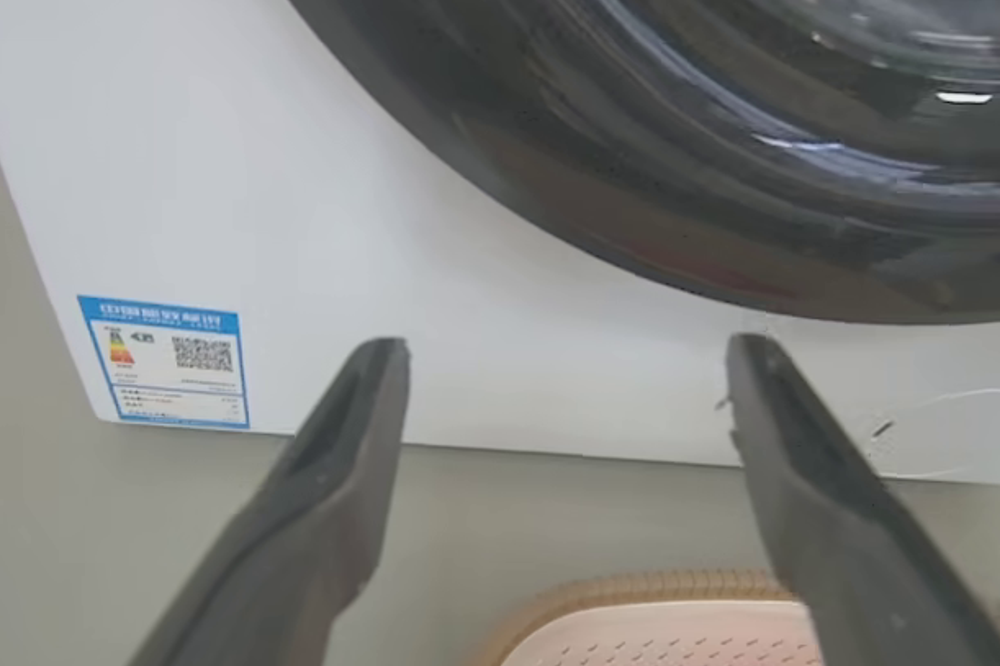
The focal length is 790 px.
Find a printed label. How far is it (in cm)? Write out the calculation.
Location: (164, 344)
Opposite edges: (98, 358), (244, 370)
Size in the image = sqrt((244 - 98)^2 + (370 - 358)^2) = 146 px
Physical size: about 6.5 cm
Distance from the camera = focal length * physical size / size in the image = 790 * 6.5 / 146 = 35.2 cm
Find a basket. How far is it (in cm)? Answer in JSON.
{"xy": [658, 630], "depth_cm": 33.3}
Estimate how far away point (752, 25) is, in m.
0.252
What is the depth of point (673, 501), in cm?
47.3
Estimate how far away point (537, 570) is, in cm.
42.8
